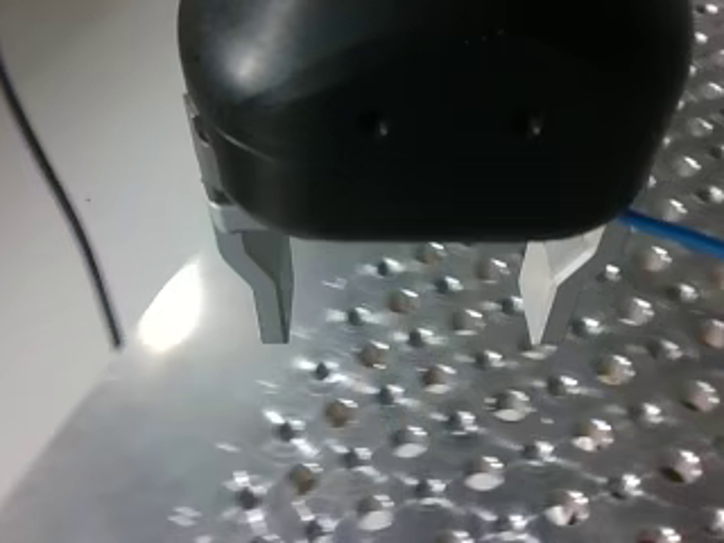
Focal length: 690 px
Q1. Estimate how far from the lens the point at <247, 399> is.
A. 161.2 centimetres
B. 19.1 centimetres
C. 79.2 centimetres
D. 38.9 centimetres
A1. B

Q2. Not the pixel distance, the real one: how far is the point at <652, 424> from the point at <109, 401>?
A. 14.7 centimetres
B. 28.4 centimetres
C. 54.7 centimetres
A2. A

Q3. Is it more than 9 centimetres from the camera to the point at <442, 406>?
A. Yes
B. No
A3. A

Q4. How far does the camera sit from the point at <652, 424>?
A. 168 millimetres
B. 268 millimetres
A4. A

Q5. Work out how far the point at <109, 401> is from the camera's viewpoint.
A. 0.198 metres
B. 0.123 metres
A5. A

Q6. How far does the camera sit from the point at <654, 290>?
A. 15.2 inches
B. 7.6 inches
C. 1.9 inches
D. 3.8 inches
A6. B

